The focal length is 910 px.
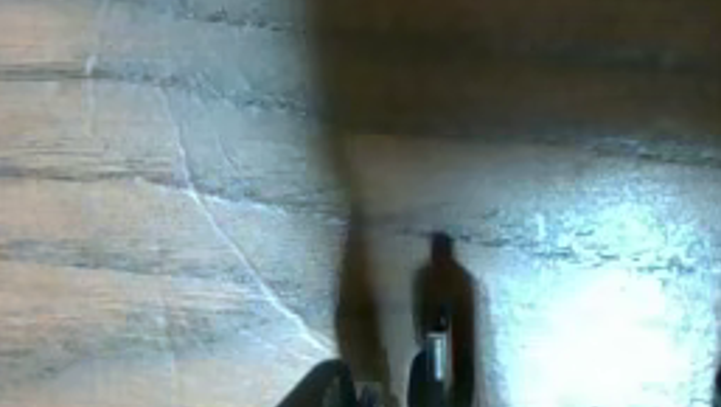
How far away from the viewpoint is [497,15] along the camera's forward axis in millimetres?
77

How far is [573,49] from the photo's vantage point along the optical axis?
0.077 m

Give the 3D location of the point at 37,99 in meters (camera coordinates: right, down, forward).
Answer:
(-0.030, -0.010, 0.092)

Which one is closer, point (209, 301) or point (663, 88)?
point (663, 88)

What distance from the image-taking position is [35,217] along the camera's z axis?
0.100m

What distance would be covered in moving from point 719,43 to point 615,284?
2.8 centimetres

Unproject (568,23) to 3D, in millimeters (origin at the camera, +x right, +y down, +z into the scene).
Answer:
(18, -15, 76)

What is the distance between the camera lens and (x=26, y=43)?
0.088 m

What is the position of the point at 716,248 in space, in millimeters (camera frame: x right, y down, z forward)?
(35, 5, 85)

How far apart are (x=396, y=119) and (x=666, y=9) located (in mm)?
26

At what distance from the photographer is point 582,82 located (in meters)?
0.079

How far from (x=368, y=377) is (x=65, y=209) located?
1.42 inches

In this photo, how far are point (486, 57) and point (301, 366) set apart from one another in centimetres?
4.3

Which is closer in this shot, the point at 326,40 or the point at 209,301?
the point at 326,40

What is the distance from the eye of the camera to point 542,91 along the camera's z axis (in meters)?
0.080

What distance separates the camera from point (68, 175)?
0.316ft

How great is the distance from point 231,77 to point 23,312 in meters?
0.040

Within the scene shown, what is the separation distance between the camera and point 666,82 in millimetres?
77

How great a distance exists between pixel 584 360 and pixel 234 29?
50mm

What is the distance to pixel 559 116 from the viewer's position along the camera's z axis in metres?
0.081
